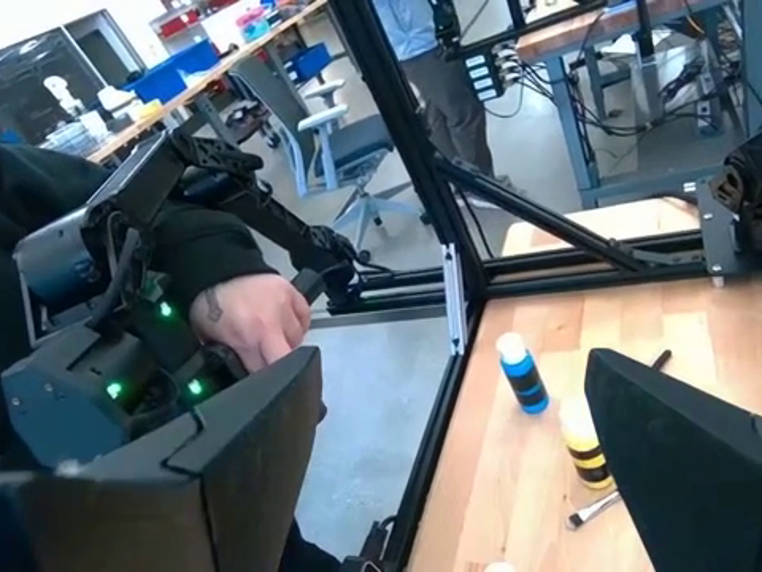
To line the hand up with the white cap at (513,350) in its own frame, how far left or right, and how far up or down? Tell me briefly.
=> You'd move 3.8 inches to the right and 7.8 inches down.
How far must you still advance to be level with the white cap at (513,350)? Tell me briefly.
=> The white cap at (513,350) is 15.0 inches ahead.
